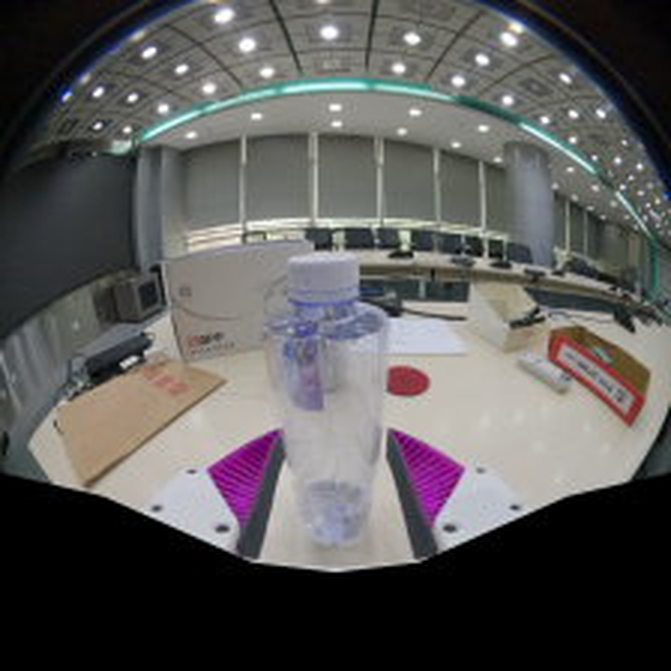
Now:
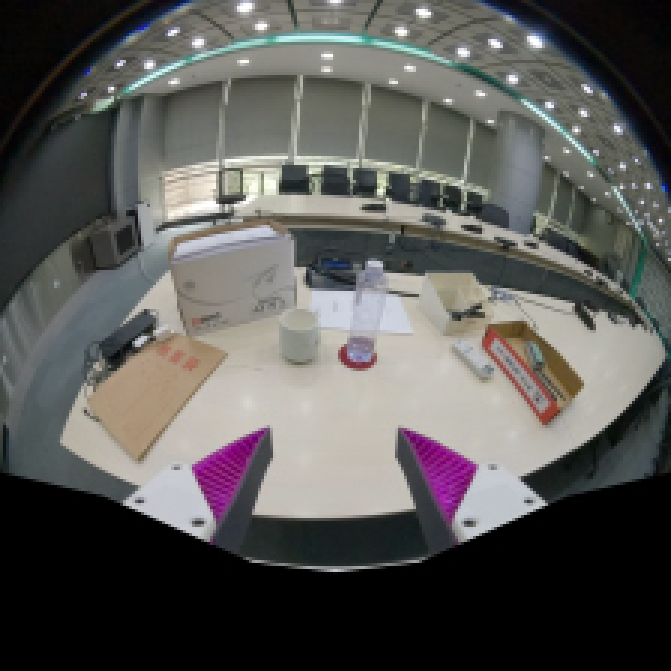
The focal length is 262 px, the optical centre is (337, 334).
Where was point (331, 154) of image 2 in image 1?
[352, 216]
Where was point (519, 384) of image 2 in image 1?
[597, 389]
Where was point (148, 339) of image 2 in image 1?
[137, 361]
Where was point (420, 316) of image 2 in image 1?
[472, 337]
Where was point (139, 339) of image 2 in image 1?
[127, 360]
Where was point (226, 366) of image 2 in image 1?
[221, 394]
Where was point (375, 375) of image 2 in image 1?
[432, 401]
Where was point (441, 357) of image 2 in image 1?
[509, 375]
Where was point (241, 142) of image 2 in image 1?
[262, 205]
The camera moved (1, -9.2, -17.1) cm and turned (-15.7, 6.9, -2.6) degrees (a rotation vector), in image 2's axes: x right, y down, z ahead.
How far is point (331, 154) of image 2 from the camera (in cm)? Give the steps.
Same point in image 1: (352, 216)
Lens distortion: too large to triangulate
Depth by eye ≈ 422.0 cm
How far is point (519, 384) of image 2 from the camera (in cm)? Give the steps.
Same point in image 1: (597, 389)
Lens distortion: too large to triangulate
Depth by eye ≈ 56.3 cm
